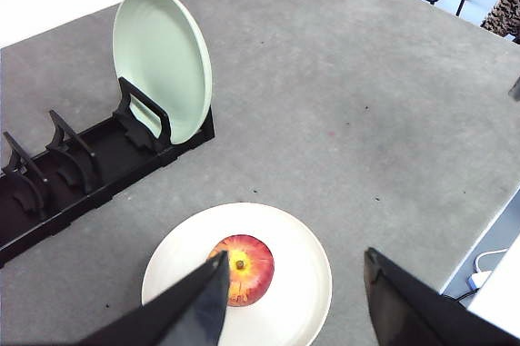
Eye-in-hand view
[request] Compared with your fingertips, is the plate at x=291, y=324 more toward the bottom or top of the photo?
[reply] bottom
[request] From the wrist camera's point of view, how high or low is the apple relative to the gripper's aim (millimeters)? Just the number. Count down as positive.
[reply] 171
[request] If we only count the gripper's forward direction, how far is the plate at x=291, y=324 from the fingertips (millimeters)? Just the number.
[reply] 242
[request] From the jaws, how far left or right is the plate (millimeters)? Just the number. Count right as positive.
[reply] -7
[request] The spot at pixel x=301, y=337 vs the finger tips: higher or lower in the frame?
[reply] lower
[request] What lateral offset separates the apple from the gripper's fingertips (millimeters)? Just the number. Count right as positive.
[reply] -58
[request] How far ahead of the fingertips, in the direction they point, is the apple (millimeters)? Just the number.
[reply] 264
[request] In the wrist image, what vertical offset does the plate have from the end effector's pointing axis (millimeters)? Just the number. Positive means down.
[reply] 226
